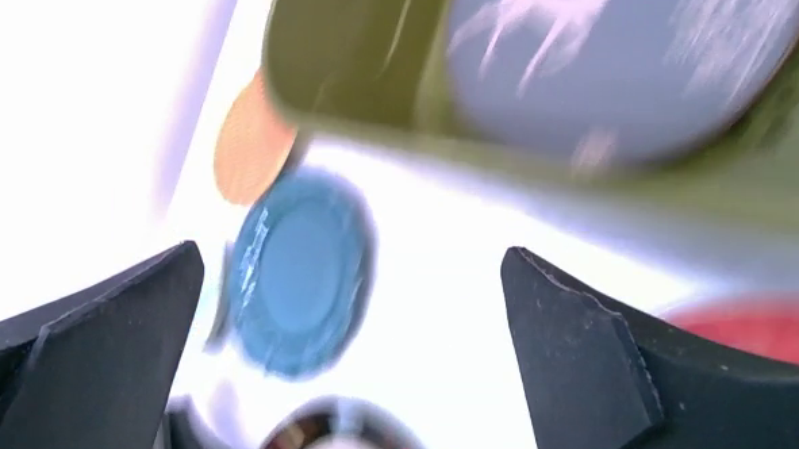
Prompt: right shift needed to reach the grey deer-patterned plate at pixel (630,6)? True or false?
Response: True

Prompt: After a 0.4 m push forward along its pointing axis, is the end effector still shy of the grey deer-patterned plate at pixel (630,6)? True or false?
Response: False

